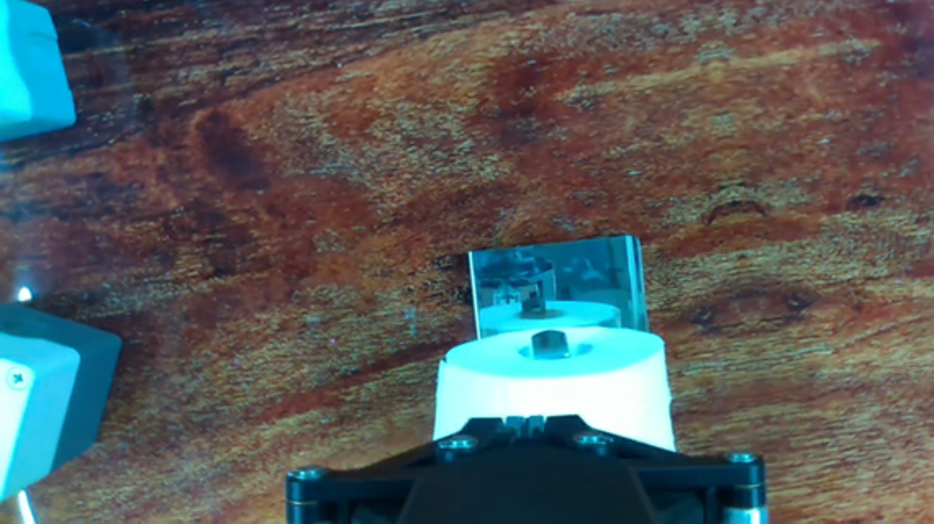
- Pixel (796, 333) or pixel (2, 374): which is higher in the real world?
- Pixel (2, 374)
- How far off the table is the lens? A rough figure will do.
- 0.44 m
